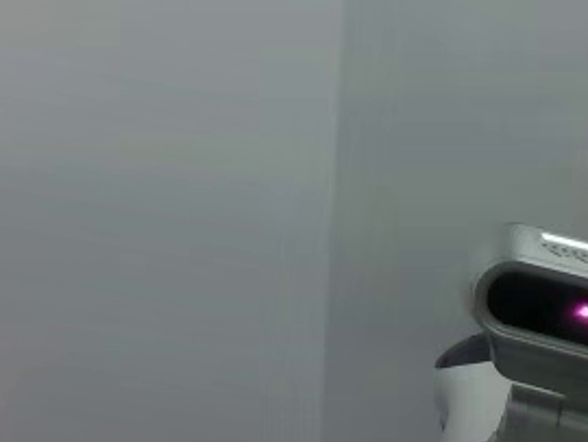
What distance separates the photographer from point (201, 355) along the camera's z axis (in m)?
0.842

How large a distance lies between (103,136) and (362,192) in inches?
25.38

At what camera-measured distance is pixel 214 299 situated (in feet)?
2.771

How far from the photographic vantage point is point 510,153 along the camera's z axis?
1.448 metres

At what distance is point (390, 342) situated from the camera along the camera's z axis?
1.453 meters

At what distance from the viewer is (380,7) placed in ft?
4.773

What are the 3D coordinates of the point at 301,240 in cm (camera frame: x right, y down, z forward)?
(0.5, 1.3, 85.3)

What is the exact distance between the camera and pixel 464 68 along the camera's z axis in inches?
57.09

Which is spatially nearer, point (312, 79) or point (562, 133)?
point (312, 79)

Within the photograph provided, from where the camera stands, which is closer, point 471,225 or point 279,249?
point 279,249

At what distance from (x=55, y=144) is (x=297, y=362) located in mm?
207

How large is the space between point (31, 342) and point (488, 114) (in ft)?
2.457

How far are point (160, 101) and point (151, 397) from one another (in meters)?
0.188

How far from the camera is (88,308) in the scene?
83.6 cm

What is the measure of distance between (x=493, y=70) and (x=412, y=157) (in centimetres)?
12.9

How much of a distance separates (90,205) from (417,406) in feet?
2.285

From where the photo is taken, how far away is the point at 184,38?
0.851m

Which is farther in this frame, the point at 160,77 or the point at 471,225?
the point at 471,225

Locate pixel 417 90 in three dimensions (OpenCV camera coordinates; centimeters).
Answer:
(13.5, -14.3, 145.3)

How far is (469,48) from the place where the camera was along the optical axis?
1450mm

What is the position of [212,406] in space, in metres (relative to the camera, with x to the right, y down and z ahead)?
(-0.052, 0.117, 0.841)
